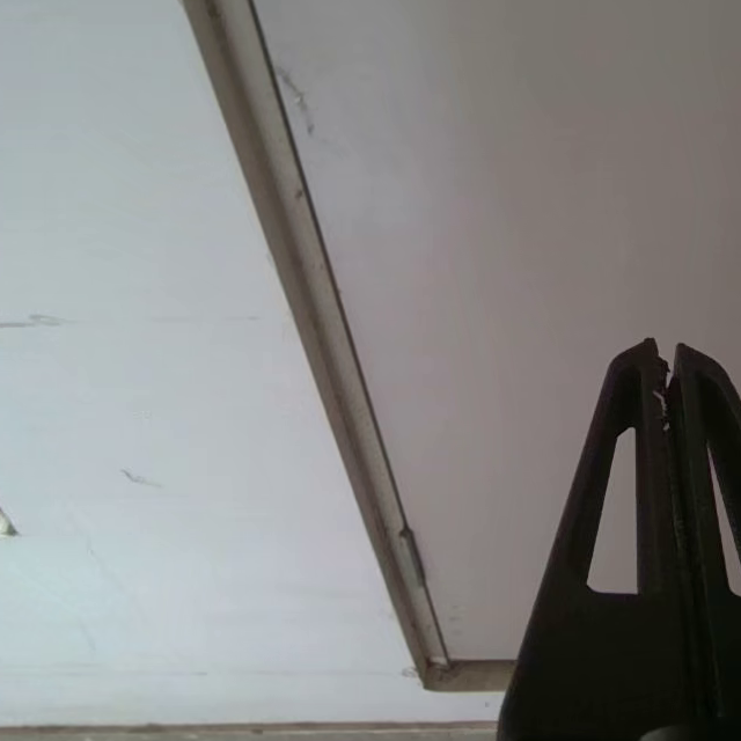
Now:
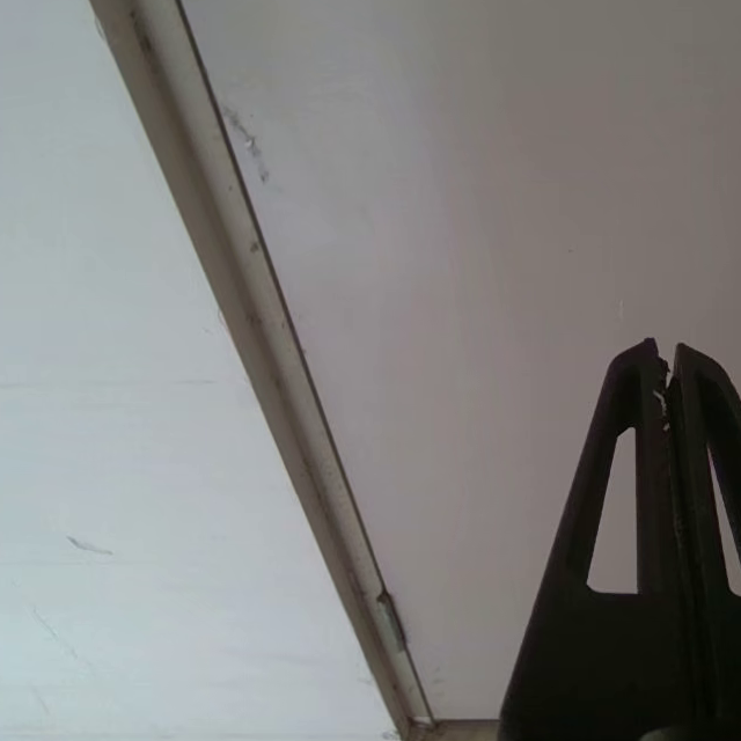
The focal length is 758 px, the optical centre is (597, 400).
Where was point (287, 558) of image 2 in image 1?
[319, 491]
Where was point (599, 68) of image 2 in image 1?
[601, 32]
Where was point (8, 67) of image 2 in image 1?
[98, 31]
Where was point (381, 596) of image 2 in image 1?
[403, 532]
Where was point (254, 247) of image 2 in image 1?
[298, 194]
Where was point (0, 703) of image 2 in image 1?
[50, 638]
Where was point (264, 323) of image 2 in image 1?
[305, 266]
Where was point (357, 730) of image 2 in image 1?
[378, 666]
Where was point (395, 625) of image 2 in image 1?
[415, 561]
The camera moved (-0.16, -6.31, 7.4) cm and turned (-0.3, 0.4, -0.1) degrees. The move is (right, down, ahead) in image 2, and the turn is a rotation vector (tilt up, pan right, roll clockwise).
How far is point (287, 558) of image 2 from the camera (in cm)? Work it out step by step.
Same point in image 1: (319, 491)
Lens distortion: small
Without the rotation = (319, 491) rotated by (0.3, -0.4, 0.1) degrees = (313, 487)
Disparity in y = 487 − 558 = -71 px
Pixels from centre = 487 − 400 = 87 px
Depth = (focal length × move down − pixels from centre × move ahead) ÷ disparity = (758 × (-6.31) − 87 × 7.4) ÷ (-71) = (-4782.98 − 643.8) ÷ (-71) = -5426.78 ÷ (-71) = 76.4 cm
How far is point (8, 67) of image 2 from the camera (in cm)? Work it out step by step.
Same point in image 1: (98, 31)
Lens distortion: small
Without the rotation = (98, 31) rotated by (0.3, -0.4, 0.1) degrees = (90, 23)
Disparity in x = 90 − 8 = 82 px
Pixels from centre = 90 − 597 = -507 px
Depth = (focal length × move right − pixels from centre × move ahead) ÷ disparity = (758 × (-0.16) − (-507) × 7.4) ÷ 82 = (-121.28 − (-3751.8)) ÷ 82 = 3630.52 ÷ 82 = 44.3 cm
